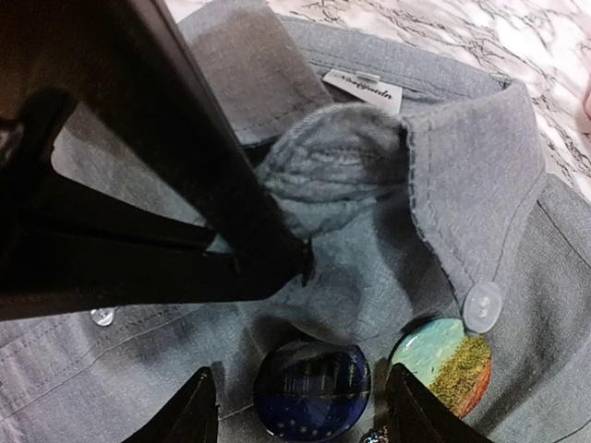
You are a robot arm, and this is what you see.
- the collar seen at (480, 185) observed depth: 7.5 cm
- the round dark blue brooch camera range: 9.4 cm
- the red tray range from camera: no red tray in view
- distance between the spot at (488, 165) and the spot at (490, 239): 2.1 cm
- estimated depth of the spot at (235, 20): 9.7 cm
